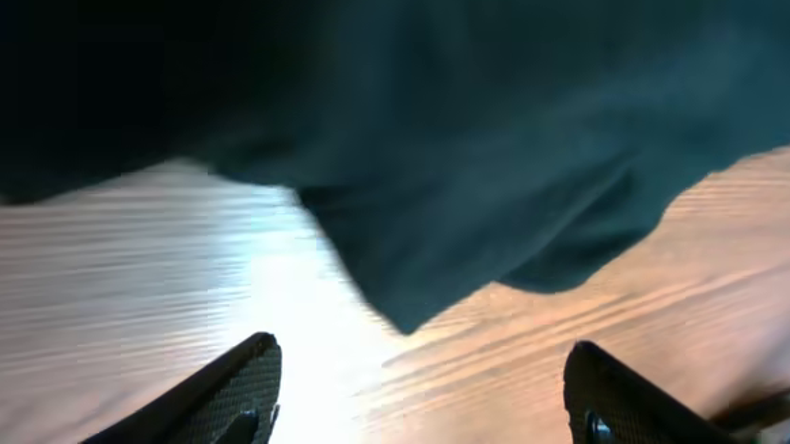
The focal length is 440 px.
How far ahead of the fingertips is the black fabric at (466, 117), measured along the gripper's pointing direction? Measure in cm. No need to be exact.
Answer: 9 cm
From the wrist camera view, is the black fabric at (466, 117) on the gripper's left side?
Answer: no
